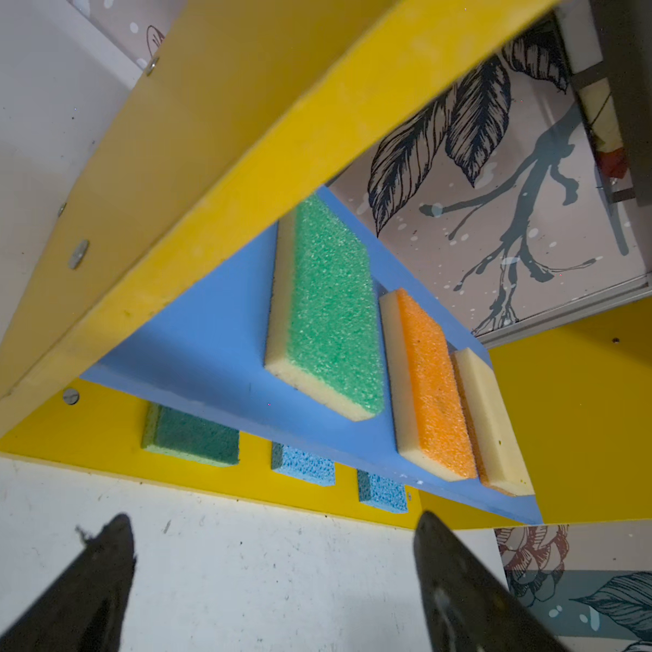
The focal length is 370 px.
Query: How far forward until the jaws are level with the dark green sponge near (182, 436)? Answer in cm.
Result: 13.3 centimetres
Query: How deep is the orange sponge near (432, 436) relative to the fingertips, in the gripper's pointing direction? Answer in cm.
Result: 10.6 centimetres
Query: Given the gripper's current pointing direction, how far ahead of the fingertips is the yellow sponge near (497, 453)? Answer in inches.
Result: 6.4 inches
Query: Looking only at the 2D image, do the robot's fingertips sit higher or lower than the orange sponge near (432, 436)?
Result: lower
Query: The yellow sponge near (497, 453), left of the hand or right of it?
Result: right
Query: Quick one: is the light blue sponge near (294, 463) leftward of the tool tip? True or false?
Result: false
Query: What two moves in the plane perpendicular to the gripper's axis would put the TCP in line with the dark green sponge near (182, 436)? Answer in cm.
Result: left by 6.0 centimetres, down by 9.5 centimetres
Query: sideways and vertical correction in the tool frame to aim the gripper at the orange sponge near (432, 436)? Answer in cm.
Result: right by 9.9 centimetres, down by 7.2 centimetres
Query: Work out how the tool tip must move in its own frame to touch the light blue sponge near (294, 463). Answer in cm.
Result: right by 2.3 centimetres, down by 17.1 centimetres, forward by 18.0 centimetres
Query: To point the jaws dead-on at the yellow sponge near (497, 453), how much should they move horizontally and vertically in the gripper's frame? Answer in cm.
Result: right by 19.2 centimetres, down by 14.6 centimetres
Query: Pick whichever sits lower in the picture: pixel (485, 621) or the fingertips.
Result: pixel (485, 621)
